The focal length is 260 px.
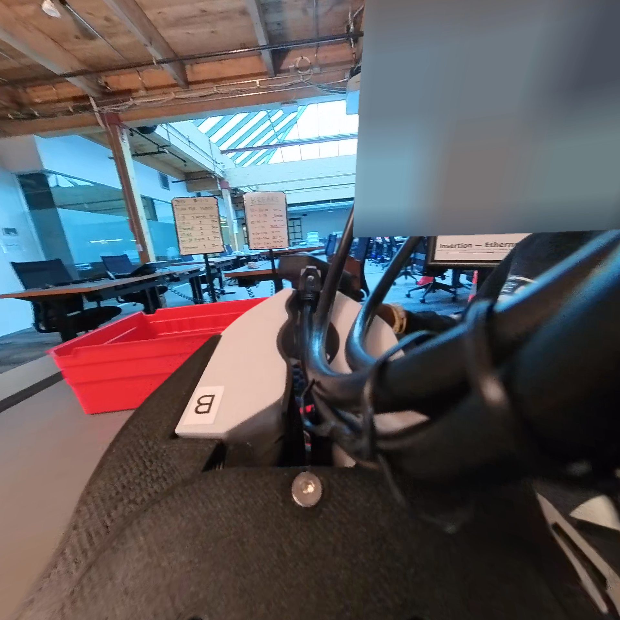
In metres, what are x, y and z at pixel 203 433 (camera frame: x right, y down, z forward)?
(-0.026, 0.030, 0.063)

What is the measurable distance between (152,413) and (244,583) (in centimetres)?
4.5

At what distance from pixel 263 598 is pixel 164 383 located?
0.056 meters

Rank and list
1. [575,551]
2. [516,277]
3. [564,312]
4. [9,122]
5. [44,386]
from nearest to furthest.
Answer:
1. [564,312]
2. [575,551]
3. [516,277]
4. [44,386]
5. [9,122]

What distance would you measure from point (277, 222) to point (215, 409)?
159.8 centimetres

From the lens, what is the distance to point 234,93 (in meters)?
3.705

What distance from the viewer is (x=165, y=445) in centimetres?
6.0

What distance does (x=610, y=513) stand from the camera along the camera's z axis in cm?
11.9

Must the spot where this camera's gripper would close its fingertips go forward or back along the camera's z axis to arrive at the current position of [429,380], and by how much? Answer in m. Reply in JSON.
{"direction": "back", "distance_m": 0.097}

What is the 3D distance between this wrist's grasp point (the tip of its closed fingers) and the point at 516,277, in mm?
251

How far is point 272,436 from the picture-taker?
0.071 metres

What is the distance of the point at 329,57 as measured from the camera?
3536mm

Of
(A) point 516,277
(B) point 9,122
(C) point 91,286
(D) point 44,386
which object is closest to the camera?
(A) point 516,277

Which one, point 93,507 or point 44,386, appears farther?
point 44,386

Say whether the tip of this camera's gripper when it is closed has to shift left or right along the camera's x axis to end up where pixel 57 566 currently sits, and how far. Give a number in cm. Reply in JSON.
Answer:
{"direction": "left", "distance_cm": 4.2}

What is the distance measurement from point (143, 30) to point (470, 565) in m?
4.437

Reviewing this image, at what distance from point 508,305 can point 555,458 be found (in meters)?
0.021

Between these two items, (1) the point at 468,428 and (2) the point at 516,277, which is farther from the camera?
(2) the point at 516,277

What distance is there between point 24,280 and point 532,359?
11.290ft

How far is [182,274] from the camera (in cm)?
344.4

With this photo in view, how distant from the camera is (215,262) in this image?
178.45 inches

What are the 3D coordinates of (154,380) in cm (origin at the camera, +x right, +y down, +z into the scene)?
(-21.0, 9.5, 35.2)

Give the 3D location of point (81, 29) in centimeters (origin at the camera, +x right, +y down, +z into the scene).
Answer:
(-257.1, -315.6, 292.7)

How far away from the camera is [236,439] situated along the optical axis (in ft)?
0.205

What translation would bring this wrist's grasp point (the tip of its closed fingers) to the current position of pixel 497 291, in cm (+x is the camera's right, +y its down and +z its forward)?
(22.6, -1.3, 16.9)

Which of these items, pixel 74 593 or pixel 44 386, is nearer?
pixel 74 593

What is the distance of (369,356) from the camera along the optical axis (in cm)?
8.3
